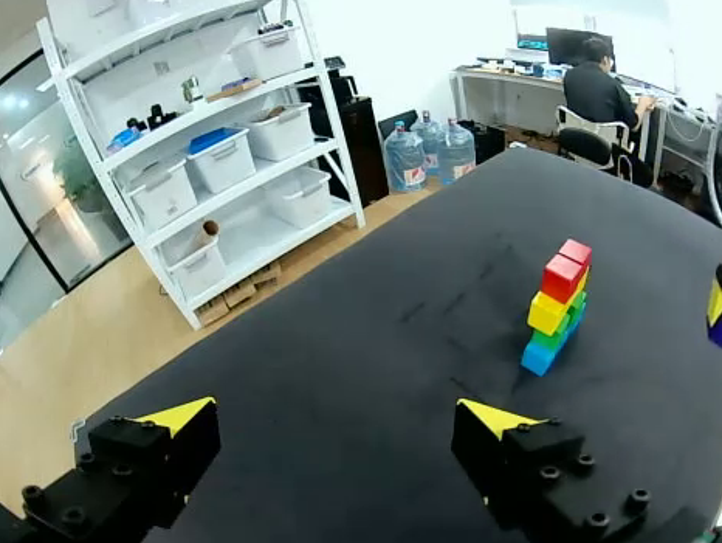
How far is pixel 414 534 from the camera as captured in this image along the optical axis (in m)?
0.21

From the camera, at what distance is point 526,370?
0.31m

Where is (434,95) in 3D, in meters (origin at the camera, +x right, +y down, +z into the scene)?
(0.630, -1.452, 2.376)

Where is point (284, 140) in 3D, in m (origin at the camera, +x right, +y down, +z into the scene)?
(-0.358, -0.634, 1.451)

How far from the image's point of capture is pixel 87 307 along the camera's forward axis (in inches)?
74.03

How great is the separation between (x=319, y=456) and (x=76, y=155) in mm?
2911

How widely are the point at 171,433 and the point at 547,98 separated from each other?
10.488ft

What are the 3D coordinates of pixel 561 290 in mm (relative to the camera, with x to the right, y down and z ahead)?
(185, 16, 260)

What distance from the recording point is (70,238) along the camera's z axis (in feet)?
6.60

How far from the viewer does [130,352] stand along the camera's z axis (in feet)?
4.76

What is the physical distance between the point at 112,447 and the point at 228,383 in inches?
13.66

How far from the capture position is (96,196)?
6.677 ft

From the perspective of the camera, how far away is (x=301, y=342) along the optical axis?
16.01 inches

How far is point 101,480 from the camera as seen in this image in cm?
4.4

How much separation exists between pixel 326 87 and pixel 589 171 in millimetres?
1255

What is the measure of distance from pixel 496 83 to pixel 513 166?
2.64 m

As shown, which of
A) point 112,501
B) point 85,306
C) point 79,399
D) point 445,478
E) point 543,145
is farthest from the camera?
point 543,145

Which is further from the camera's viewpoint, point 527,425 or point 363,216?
point 363,216

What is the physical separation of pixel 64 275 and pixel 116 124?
1884mm

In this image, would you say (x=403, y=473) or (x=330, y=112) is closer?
(x=403, y=473)

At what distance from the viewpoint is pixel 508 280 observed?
42.2cm

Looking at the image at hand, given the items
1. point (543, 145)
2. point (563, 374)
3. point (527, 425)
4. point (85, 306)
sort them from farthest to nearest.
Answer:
point (543, 145)
point (85, 306)
point (563, 374)
point (527, 425)
